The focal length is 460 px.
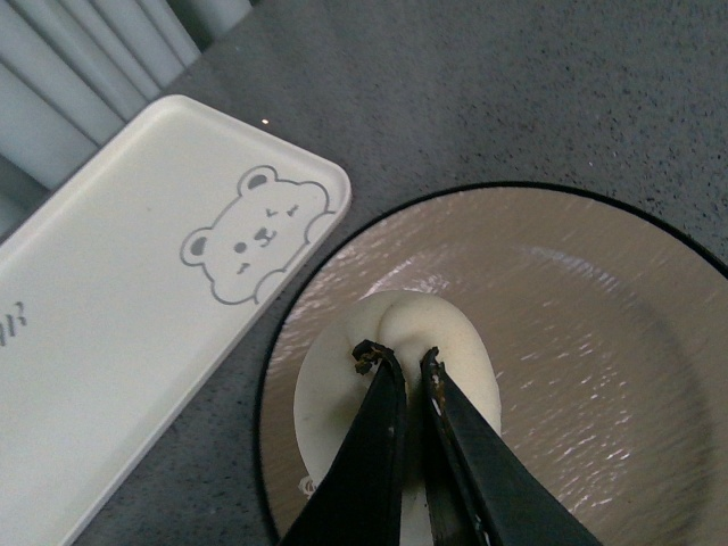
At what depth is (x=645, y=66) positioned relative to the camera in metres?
0.30

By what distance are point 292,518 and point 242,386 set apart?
0.330ft

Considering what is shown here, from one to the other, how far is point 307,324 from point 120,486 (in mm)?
154

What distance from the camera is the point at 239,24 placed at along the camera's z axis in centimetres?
48.6

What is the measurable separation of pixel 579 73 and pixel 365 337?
11.85 inches

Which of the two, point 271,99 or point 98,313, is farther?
point 271,99

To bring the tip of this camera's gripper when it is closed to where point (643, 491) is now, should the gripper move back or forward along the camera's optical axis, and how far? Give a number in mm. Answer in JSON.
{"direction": "forward", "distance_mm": 71}

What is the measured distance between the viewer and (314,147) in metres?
0.36

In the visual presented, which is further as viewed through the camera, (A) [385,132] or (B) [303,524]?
(A) [385,132]

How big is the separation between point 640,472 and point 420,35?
0.36 m

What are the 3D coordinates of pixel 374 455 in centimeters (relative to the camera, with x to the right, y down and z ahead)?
(0.2, 2.7, 6.9)

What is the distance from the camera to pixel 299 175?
1.132 ft

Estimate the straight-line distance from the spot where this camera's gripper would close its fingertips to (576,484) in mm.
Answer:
128

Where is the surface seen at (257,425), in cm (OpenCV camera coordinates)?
(-4.9, 6.7, 20.8)

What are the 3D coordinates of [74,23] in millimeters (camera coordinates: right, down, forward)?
(-255, -226, 397)

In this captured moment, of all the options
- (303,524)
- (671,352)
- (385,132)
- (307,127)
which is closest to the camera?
(303,524)

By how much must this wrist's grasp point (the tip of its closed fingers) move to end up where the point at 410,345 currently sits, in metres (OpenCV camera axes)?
(0.001, -0.007, -0.002)

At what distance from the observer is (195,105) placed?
0.42 meters

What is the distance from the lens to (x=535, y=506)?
0.06 metres

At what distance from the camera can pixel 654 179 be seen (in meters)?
0.26

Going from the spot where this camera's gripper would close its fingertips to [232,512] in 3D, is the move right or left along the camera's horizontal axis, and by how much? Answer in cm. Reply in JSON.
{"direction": "left", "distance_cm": 7.8}

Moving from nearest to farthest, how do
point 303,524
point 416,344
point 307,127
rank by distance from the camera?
point 303,524 → point 416,344 → point 307,127

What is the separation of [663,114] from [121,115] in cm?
47.9

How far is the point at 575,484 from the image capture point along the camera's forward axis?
0.18m

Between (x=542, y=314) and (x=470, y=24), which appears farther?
(x=470, y=24)

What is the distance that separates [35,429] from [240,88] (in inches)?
12.83

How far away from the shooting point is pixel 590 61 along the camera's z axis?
1.042 feet
